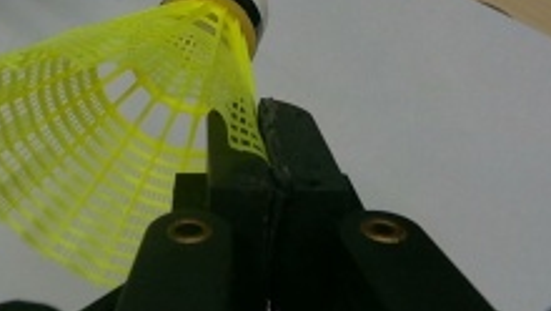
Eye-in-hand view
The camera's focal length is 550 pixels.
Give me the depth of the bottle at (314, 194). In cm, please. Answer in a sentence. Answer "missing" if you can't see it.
missing
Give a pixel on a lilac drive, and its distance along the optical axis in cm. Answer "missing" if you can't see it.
missing
Verify: the yellow shuttlecock at (106, 124) has smaller depth from the camera than the surface at (522, 71). True or false? Answer "missing" if you can't see it.
true
